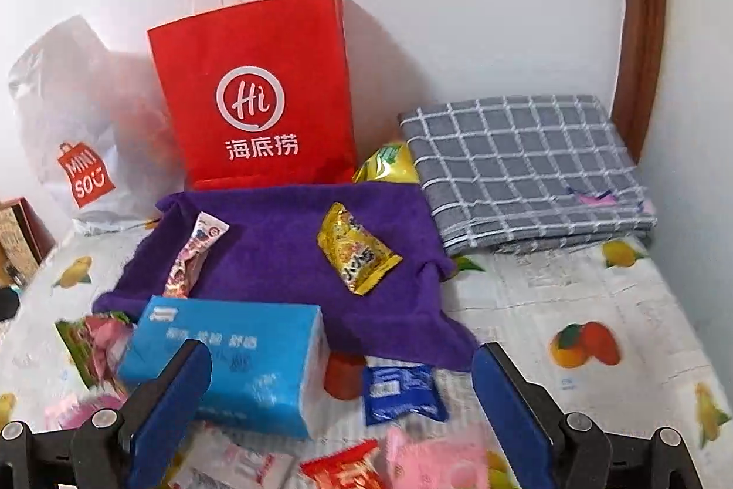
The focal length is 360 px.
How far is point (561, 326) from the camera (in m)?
0.293
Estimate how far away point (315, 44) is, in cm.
35.2
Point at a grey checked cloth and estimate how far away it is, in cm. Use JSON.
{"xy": [515, 174], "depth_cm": 41.8}
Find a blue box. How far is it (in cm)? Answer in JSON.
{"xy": [268, 349], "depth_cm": 24.2}
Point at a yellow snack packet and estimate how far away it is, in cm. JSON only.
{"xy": [359, 256], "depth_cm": 35.1}
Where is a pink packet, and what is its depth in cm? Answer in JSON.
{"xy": [447, 465], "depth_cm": 19.9}
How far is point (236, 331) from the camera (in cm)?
25.6
